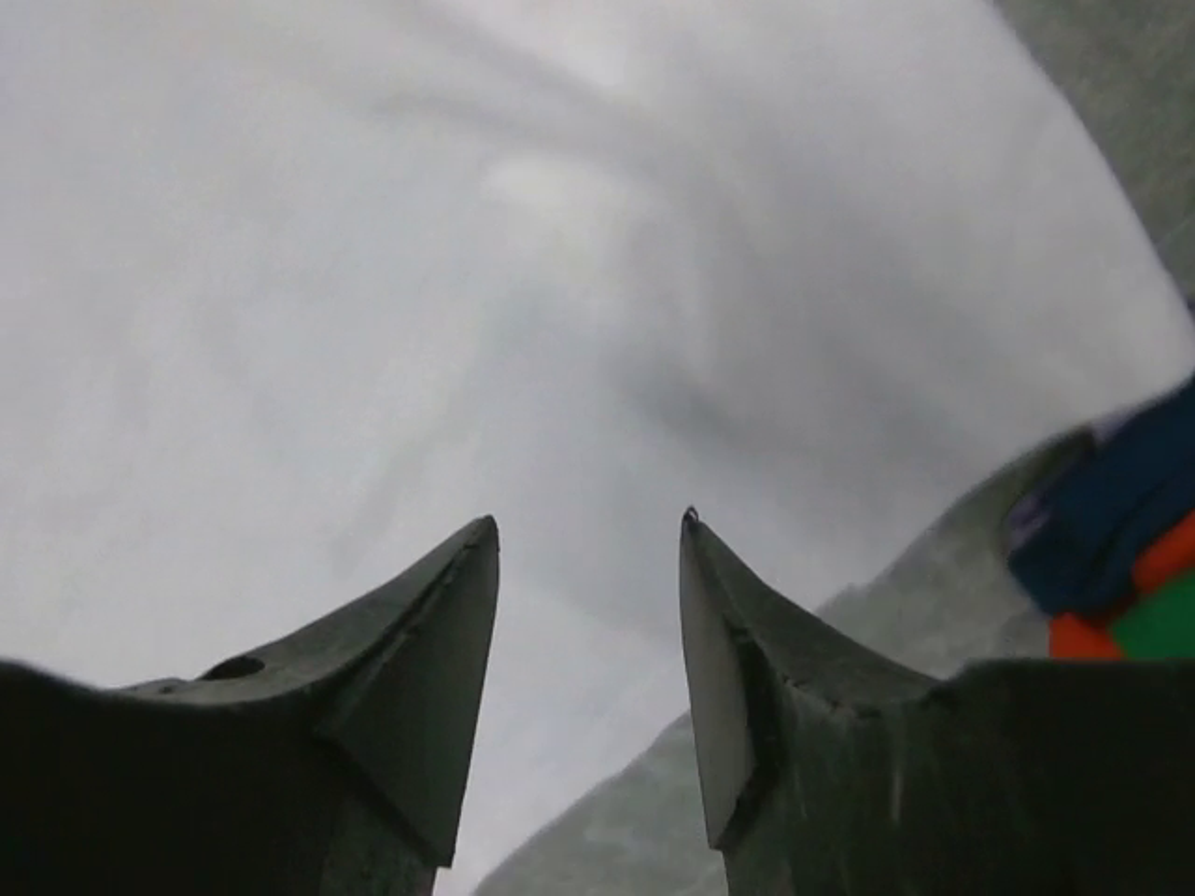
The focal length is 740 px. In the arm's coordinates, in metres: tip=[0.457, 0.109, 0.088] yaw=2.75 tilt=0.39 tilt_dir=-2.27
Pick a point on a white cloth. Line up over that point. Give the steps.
White cloth: pixel (366, 275)
Going straight down, the gripper lands at: (567, 393)
Gap right in the picture ≈ -0.050 m
Gap up in the picture ≈ 0.037 m
Picture right, in the arm's axes = (cos(yaw), sin(yaw)) = (cos(2.75), sin(2.75)) = (-0.924, 0.382)
Picture up, in the arm's axes = (-sin(yaw), cos(yaw)) = (-0.382, -0.924)
Move = gap right × picture right + gap up × picture up = -0.050 × (-0.924, 0.382) + 0.037 × (-0.382, -0.924) = (0.032, -0.053) m
Goal = tip + move = (0.457, 0.109) + (0.032, -0.053) = (0.489, 0.056) m
Distance to move = √(0.032² + (-0.053)²) = 0.062 m
Lined up already (within 0.02 m)? 0.062 ≥ 0.02, so no
